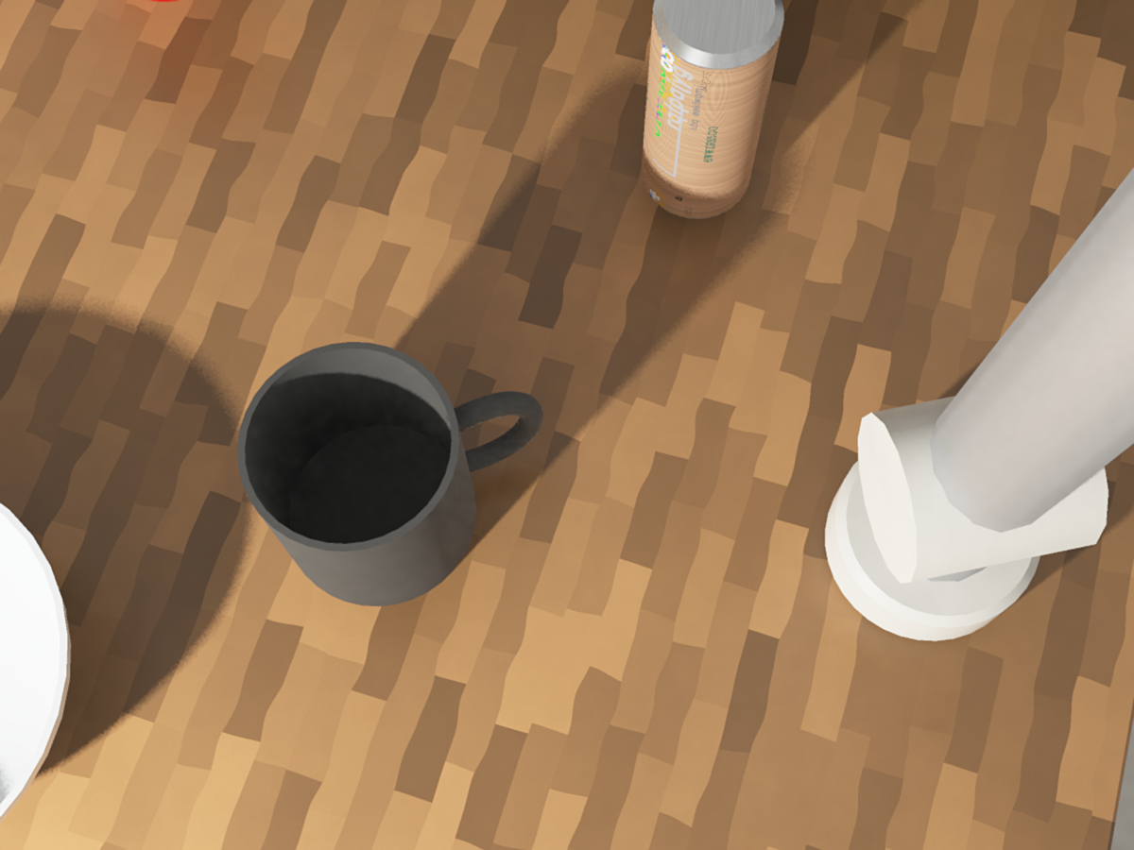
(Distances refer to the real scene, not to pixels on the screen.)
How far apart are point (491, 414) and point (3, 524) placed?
212mm

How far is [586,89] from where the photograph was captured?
2.372 ft

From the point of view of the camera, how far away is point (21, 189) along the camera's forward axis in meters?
0.71

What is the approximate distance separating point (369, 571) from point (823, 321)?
0.815 feet

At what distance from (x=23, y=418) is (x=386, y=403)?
17.6 cm

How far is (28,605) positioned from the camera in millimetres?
615

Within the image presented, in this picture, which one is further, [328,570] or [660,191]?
[660,191]

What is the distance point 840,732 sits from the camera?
0.61 metres

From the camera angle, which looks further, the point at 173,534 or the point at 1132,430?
the point at 173,534

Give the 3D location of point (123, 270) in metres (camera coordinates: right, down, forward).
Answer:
(-0.213, -0.074, 0.691)

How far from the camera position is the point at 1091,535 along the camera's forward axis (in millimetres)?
535

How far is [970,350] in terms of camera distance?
2.204 ft

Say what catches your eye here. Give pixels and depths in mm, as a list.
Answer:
- mug (370, 468): 651 mm

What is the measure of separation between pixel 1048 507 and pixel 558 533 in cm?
22.5

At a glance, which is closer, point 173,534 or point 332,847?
point 332,847

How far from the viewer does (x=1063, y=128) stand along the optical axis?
712 mm

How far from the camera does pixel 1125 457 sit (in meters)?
0.65

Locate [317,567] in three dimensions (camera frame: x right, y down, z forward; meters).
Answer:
(-0.101, 0.057, 0.581)
